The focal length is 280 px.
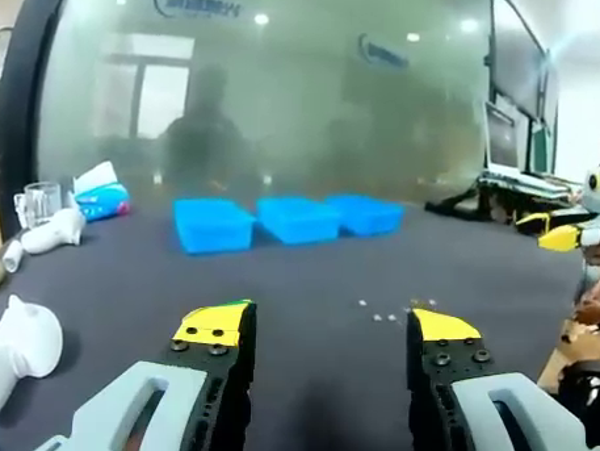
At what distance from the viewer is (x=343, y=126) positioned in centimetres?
80.5

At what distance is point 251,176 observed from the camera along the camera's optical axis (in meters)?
0.72

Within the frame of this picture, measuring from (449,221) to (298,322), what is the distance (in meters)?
0.62

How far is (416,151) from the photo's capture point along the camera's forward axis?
0.98m

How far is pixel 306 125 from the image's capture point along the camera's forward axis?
0.75m

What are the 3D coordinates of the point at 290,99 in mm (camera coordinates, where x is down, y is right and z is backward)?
(-340, -31, -705)

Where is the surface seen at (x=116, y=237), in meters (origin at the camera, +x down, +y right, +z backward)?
(0.032, -0.339, -0.432)

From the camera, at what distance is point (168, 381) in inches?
2.32

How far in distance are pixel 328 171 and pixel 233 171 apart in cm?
29.3

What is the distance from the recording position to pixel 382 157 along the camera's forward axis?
910 mm

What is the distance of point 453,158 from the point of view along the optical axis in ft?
3.64

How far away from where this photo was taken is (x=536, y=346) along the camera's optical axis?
0.618ft

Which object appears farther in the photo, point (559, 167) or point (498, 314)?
point (559, 167)

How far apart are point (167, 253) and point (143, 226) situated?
0.15 meters

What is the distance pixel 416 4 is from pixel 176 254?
119.0 cm

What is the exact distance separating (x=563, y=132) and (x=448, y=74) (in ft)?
6.03

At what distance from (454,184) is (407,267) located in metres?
0.97

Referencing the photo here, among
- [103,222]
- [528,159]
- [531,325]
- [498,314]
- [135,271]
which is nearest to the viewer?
[531,325]

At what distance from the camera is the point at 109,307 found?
24.3 cm

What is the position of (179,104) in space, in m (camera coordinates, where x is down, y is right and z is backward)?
(-0.277, -0.300, -0.582)

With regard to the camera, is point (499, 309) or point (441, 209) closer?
point (499, 309)

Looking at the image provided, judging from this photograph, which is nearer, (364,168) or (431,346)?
(431,346)

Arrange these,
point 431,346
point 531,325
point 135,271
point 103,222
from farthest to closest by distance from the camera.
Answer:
point 103,222 → point 135,271 → point 531,325 → point 431,346
